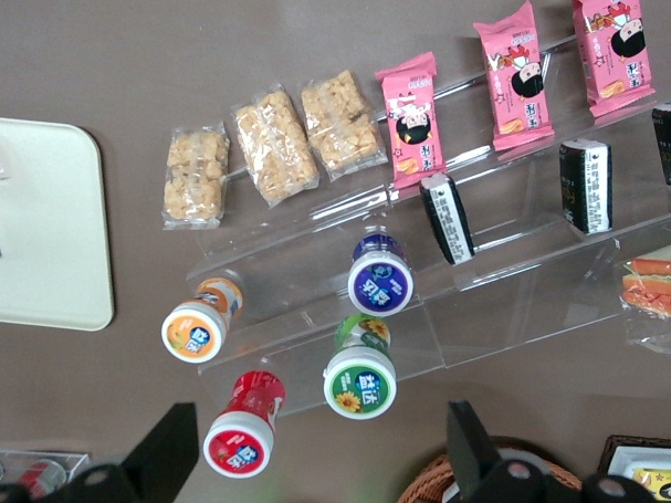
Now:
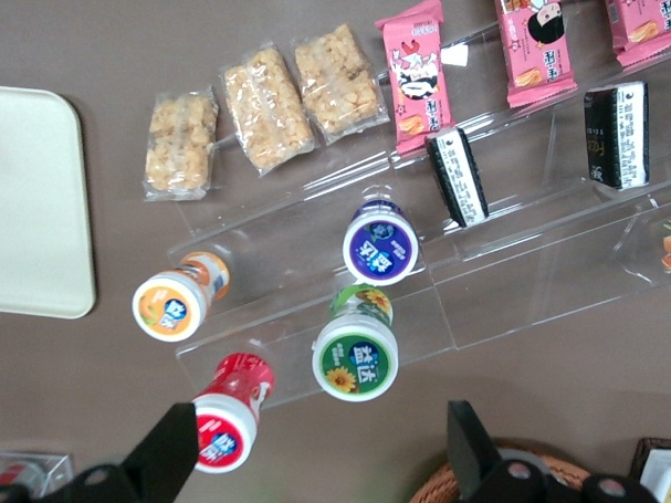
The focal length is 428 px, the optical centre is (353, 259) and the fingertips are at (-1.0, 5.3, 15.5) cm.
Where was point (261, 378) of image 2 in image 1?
[275, 394]
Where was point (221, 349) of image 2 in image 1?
[238, 367]
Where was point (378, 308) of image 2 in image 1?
[378, 337]
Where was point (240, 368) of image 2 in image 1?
[257, 386]
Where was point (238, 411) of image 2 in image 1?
[257, 426]
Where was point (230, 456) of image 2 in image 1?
[252, 464]
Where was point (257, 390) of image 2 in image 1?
[272, 405]
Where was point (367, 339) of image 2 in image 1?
[370, 369]
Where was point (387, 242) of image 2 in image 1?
[386, 281]
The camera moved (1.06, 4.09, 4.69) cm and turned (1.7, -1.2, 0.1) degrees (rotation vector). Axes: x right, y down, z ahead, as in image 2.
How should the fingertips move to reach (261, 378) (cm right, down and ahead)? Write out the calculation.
Same point in image 1: (275, 394)
Lens distortion: small
Corrected for the turn = (275, 394) rotated by (-1.7, 1.2, -0.1) degrees = (284, 408)
Disparity in y = 408 - 378 = 30 px
Pixels from centre = 408 - 259 = 149 px
Depth = (focal length * move down - pixels from centre * move ahead) / disparity = (428 * 4.09 - 149 * 4.69) / 30 = (1750.52 - 698.81) / 30 = 1051.71 / 30 = 35.1 cm
Right of the camera = (x - centre x) * depth / focal length = (261 - 353) * 35.1 / 428 = -7.5 cm
Down from the camera = (y - centre y) * depth / focal length = (378 - 259) * 35.1 / 428 = 9.8 cm
Offset = (right, down, depth) - fingertips = (-7.5, 9.8, 35.1) - (-1.0, 5.3, 15.5) = (-6.5, 4.5, 19.6) cm
Between the fingers? no
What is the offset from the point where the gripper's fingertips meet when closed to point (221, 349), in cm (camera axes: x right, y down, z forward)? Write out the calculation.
Same point in image 1: (238, 367)
Lens distortion: small
Corrected for the turn = (238, 367) rotated by (-1.7, 1.2, -0.1) degrees = (247, 380)
Disparity in y = 380 - 349 = 31 px
Pixels from centre = 380 - 259 = 121 px
Depth = (focal length * move down - pixels from centre * move ahead) / disparity = (428 * 4.09 - 121 * 4.69) / 31 = (1750.52 - 567.49) / 31 = 1183.03 / 31 = 38.2 cm
Right of the camera = (x - centre x) * depth / focal length = (221 - 353) * 38.2 / 428 = -11.8 cm
Down from the camera = (y - centre y) * depth / focal length = (349 - 259) * 38.2 / 428 = 8.0 cm
Offset = (right, down, depth) - fingertips = (-11.8, 8.0, 38.2) - (-1.0, 5.3, 15.5) = (-10.8, 2.7, 22.7) cm
Between the fingers? no
